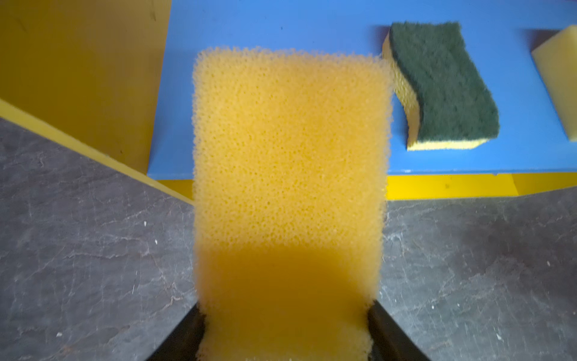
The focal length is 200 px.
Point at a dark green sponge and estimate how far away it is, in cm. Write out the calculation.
Position in the image: (459, 114)
Opposite edges: (428, 24), (462, 140)
Size in the image = sqrt((462 - 428)**2 + (140 - 24)**2) = 121 px
True size ~ 10.8 cm
Distance = focal length * true size / size in the image = 200 * 10.8 / 121 = 17.9 cm
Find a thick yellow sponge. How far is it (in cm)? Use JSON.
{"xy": [291, 117], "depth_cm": 7.1}
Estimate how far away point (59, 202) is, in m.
0.28
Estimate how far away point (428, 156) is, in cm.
17.7
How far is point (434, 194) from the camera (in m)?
0.31
